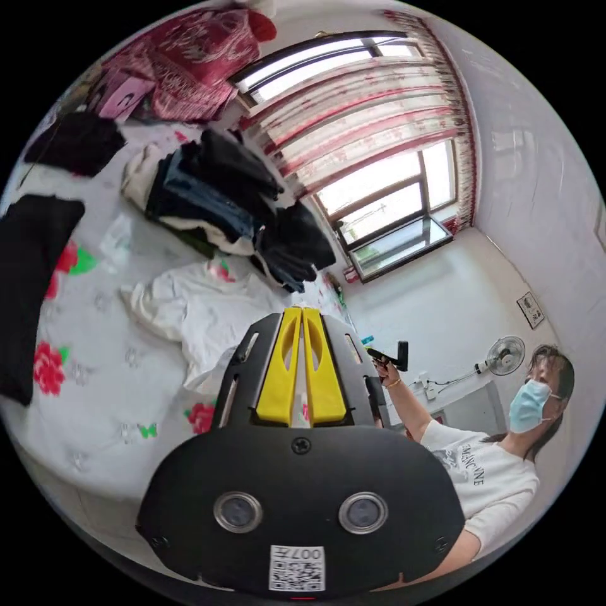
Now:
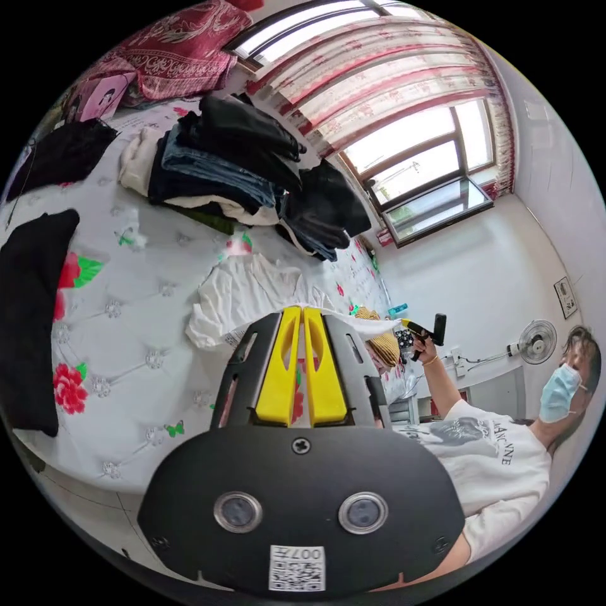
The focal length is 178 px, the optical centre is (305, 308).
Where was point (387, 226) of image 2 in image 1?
[353, 264]
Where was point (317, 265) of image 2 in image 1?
[286, 296]
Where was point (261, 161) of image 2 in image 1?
[246, 196]
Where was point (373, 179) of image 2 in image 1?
[342, 221]
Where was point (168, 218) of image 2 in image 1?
[159, 235]
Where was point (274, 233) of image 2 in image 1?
[249, 263]
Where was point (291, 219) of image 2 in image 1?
[265, 251]
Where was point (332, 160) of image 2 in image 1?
[305, 201]
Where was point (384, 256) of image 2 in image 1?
[349, 292]
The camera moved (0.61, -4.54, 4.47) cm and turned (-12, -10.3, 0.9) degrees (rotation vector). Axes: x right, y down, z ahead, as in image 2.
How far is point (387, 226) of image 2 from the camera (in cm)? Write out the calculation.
In image 1: (353, 264)
Lens distortion: too large to triangulate
Depth ≈ 189.3 cm
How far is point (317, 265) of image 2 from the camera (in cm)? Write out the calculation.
In image 1: (286, 296)
Lens distortion: small
Without the rotation = (286, 296) rotated by (12, 10.3, -0.9) degrees = (318, 258)
Shift in y = 258 - 265 = -7 px, too small to triangulate
Depth ≈ 83.1 cm
